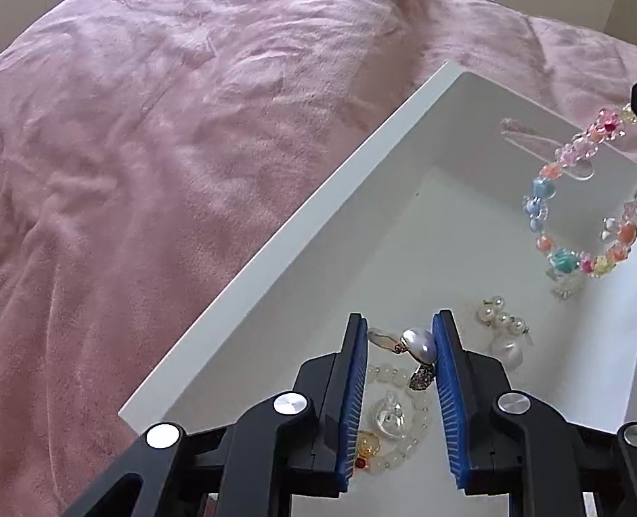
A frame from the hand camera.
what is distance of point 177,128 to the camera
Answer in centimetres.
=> 35.7
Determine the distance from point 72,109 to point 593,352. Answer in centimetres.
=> 57.3
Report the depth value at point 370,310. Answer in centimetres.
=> 26.4
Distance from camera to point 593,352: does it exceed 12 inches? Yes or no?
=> No.
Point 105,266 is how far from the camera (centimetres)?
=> 28.5
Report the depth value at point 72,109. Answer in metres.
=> 0.429
